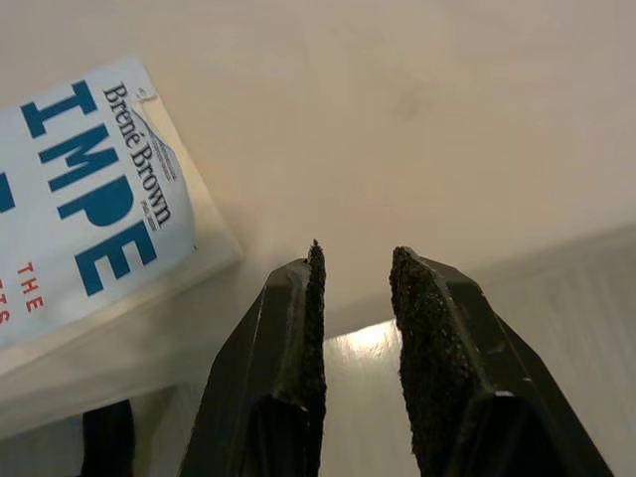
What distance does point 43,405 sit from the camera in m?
0.222

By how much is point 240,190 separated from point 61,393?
0.491 feet

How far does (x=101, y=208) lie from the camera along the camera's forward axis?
20.6 cm

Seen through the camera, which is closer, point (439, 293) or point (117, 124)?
point (439, 293)

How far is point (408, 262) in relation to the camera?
9.5 cm

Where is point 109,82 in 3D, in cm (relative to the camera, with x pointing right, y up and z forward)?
(-12.1, 8.8, 22.8)

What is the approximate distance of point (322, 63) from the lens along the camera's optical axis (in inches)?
9.69

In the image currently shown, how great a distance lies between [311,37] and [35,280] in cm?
20.7

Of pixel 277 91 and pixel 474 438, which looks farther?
pixel 277 91

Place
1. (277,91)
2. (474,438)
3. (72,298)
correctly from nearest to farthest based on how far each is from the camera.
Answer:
(474,438), (72,298), (277,91)

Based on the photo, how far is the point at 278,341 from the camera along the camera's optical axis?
0.067 metres

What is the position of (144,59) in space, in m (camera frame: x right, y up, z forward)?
(-0.104, 0.105, 0.236)

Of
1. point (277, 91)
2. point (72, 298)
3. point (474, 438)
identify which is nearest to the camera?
point (474, 438)

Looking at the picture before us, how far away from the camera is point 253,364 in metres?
0.064

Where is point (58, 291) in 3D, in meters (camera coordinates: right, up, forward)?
(-0.129, -0.028, 0.196)

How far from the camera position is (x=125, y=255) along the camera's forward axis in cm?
20.0

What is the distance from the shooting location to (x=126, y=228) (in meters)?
0.203

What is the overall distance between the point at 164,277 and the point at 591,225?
26.8 centimetres

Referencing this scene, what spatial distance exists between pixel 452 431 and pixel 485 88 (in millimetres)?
246

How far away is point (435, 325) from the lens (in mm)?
74

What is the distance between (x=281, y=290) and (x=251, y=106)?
185 mm

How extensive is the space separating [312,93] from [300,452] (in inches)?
8.50
